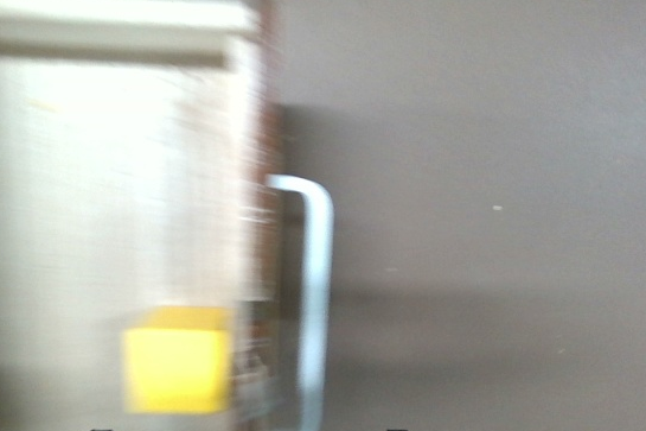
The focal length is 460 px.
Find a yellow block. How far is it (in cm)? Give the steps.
Position in the image: (177, 354)
Edges: (177, 306), (177, 412)
Apparent size = 412 - 306 = 106 px
Physical size: about 6.2 cm
Distance = focal length * physical size / apparent size = 460 * 6.2 / 106 = 26.9 cm
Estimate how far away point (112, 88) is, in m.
0.264
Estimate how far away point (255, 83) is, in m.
0.220
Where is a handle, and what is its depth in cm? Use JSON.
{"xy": [319, 211], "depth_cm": 39.5}
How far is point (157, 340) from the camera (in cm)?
24.9
